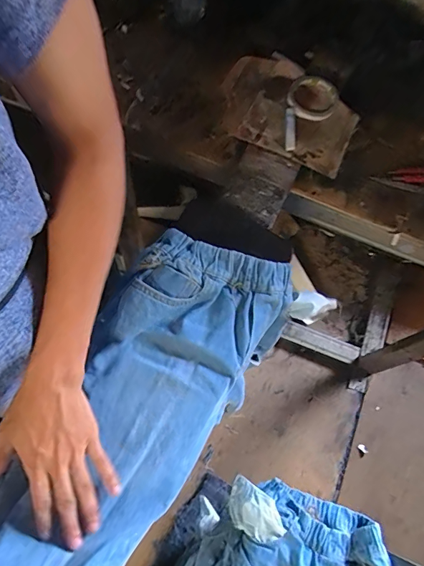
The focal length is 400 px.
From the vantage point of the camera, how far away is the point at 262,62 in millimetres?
713

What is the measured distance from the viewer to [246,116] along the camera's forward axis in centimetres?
67.5

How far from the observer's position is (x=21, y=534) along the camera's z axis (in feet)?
1.457

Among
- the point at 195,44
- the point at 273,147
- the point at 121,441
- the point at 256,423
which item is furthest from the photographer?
the point at 256,423

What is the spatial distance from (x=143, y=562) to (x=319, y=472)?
0.607 meters

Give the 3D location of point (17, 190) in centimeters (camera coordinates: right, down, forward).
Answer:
(-15.4, -7.4, 31.7)

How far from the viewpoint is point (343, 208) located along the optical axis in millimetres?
679

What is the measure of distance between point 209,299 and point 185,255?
7.1 centimetres

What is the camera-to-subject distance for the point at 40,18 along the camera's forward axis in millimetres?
246

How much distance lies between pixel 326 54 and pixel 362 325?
967 mm

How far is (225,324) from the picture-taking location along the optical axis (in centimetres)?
54.8

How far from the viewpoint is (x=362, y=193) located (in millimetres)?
715

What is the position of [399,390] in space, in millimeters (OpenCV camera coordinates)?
(651, 375, 1388)

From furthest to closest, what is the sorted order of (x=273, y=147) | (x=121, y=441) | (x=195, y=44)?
(x=195, y=44) → (x=273, y=147) → (x=121, y=441)

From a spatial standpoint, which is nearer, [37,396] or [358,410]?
[37,396]

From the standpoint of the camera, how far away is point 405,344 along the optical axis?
1104 millimetres

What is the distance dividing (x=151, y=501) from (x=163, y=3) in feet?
3.121

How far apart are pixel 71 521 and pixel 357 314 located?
1233 mm

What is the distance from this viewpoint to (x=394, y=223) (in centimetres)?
67.6

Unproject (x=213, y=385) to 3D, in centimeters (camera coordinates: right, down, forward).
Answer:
(0.1, 13.5, 52.5)

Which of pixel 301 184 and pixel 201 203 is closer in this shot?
pixel 301 184

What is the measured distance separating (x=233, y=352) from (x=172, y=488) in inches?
7.15
